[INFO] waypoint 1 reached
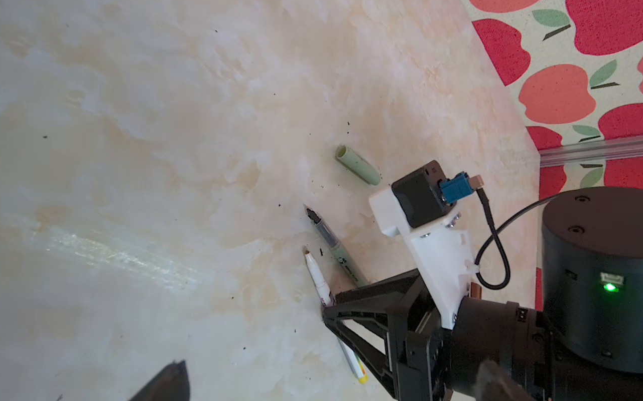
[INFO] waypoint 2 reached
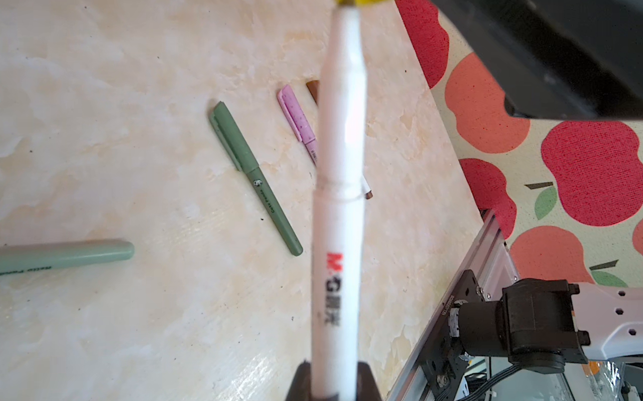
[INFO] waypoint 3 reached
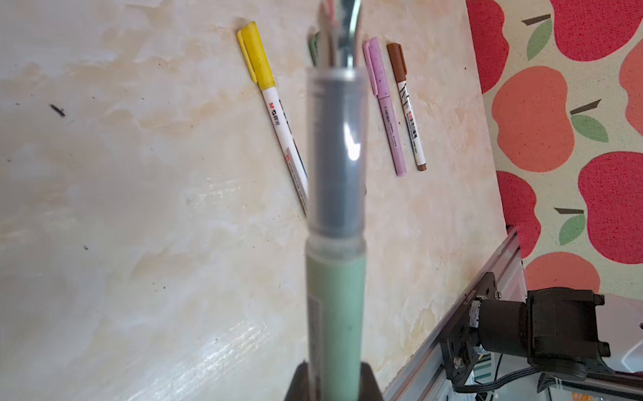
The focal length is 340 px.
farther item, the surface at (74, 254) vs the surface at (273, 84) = surface at (273, 84)
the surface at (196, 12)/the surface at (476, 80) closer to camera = surface at (196, 12)
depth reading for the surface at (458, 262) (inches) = 18.1
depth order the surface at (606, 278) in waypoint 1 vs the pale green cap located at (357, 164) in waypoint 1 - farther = pale green cap located at (357, 164) in waypoint 1
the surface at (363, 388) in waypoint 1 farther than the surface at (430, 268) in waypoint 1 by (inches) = 4.5
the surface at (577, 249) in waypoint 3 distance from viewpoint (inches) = 24.8
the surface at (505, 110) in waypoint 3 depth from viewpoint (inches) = 25.9
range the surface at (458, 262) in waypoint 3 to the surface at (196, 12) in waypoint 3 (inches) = 16.2
